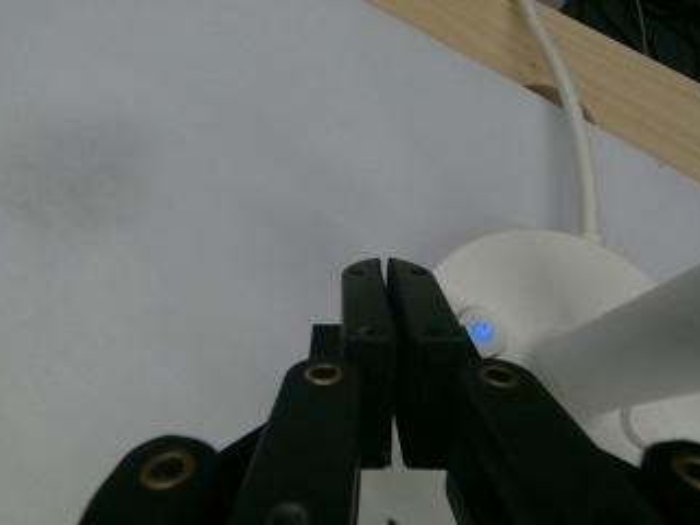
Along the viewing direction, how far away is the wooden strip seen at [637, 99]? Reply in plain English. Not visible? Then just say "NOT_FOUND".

The wooden strip seen at [637, 99] sits 26.2 cm from the camera.

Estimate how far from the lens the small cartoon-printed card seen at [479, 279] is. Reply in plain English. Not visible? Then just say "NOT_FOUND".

NOT_FOUND

